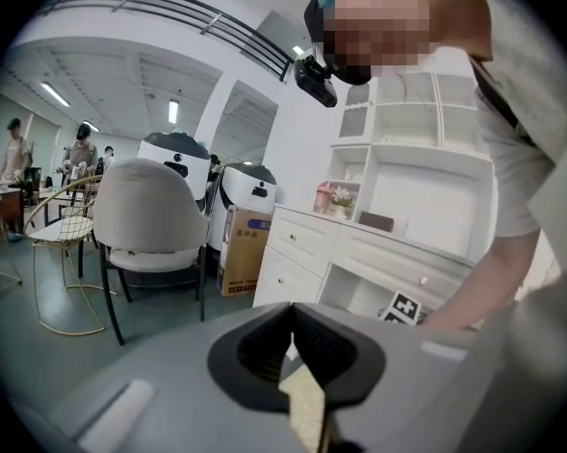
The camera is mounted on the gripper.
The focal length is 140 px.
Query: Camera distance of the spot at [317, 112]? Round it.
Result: 1.4 meters
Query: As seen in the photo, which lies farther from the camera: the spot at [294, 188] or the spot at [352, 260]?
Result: the spot at [294, 188]
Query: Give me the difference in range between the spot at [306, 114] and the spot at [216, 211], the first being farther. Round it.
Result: 0.2 meters
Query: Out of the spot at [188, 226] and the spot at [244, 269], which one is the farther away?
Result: the spot at [244, 269]
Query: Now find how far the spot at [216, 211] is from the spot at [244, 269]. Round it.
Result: 0.6 meters
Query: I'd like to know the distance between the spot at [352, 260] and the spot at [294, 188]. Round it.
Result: 1.2 meters
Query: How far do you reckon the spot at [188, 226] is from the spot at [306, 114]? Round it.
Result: 1.8 meters
